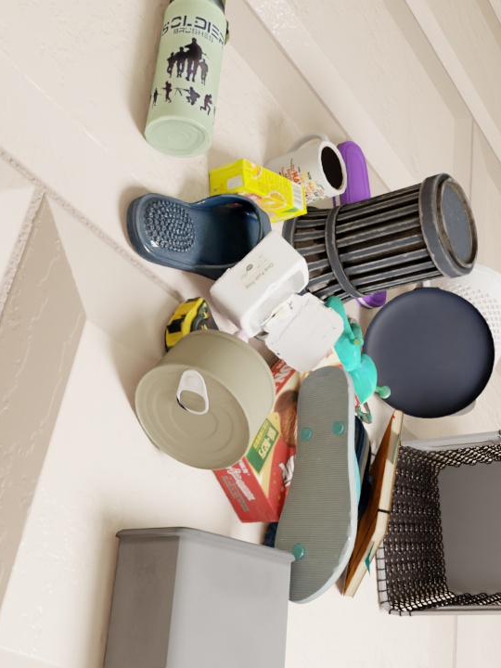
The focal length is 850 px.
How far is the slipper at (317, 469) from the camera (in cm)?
95.2
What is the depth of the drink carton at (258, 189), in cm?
108.9
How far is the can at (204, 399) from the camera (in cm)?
87.0
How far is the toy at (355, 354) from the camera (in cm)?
118.2
